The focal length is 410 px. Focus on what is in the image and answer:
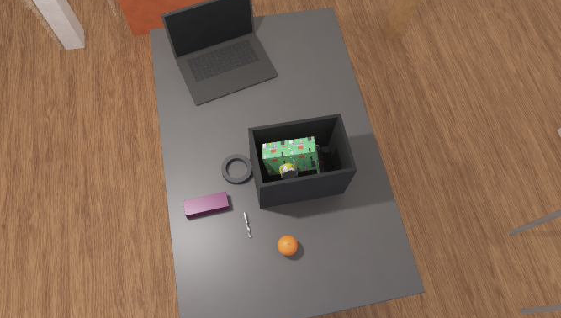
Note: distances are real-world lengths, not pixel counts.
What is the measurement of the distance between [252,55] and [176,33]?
0.304 metres

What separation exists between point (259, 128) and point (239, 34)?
563 millimetres

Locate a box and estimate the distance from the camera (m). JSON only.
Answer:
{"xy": [290, 155], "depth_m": 1.259}

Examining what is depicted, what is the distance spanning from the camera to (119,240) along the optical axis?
1.990 metres

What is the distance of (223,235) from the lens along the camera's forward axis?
136.1 cm

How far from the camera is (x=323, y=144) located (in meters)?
1.484

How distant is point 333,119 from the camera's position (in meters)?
1.321

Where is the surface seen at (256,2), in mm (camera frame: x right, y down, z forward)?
(-155, -1003, 2631)

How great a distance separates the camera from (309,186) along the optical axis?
128.5 centimetres

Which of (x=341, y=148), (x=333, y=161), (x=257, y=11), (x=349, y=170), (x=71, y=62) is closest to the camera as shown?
(x=349, y=170)

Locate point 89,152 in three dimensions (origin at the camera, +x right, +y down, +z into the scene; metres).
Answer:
(-1.004, -0.033, 2.166)

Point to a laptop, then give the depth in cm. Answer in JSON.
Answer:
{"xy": [218, 46], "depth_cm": 165.3}

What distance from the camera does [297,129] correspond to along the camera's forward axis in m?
1.329

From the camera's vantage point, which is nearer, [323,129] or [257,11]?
[323,129]

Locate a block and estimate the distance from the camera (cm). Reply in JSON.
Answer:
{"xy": [206, 204], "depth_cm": 135.9}

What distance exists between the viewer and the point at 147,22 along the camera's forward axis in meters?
2.400

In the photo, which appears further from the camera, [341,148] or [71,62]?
[71,62]

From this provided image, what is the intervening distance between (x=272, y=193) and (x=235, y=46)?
695 mm

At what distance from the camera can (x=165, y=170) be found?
1.444m

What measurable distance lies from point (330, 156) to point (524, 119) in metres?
1.541
